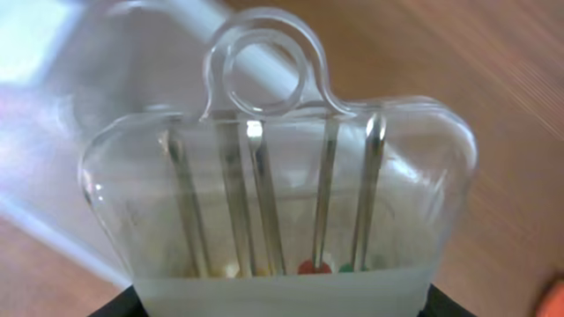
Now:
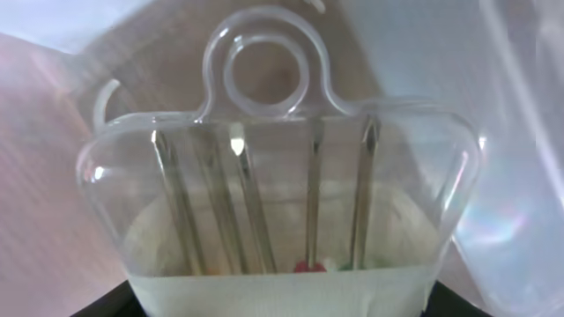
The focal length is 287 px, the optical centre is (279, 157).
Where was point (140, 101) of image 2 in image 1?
[81, 103]
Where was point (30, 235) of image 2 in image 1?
[54, 206]
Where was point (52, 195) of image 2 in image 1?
[56, 177]
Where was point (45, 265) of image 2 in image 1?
[69, 222]
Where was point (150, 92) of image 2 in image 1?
[84, 95]
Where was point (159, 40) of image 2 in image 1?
[77, 64]
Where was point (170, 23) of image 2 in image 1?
[78, 51]
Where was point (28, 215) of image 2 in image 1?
[48, 194]
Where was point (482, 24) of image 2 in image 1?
out of view
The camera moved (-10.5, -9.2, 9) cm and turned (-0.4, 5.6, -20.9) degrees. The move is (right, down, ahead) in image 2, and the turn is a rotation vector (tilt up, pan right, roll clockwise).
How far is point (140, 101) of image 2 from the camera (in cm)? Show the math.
Match in image 1: (81, 103)
Lens distortion: small
With the camera's turn undone = (81, 103) rotated by (0.4, -5.6, 20.9) degrees = (73, 20)
Disparity in y = 20 - 101 = -81 px
Pixels from centre = 20 - 157 = -137 px
Depth = (focal length · move down - pixels from centre · move ahead) / disparity = (287 · (-9.2) - (-137) · 9) / (-81) = (-2640.4 - (-1233)) / (-81) = -1407.4 / (-81) = 17.4 cm
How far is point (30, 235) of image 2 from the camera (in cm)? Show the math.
Match in image 1: (54, 206)
Lens distortion: small
With the camera's turn undone = (54, 206) rotated by (0.4, -5.6, 20.9) degrees = (3, 112)
Disparity in y = 112 - 235 = -123 px
Pixels from centre = 112 - 157 = -45 px
Depth = (focal length · move down - pixels from centre · move ahead) / disparity = (287 · (-9.2) - (-45) · 9) / (-123) = (-2640.4 - (-405)) / (-123) = -2235.4 / (-123) = 18.2 cm
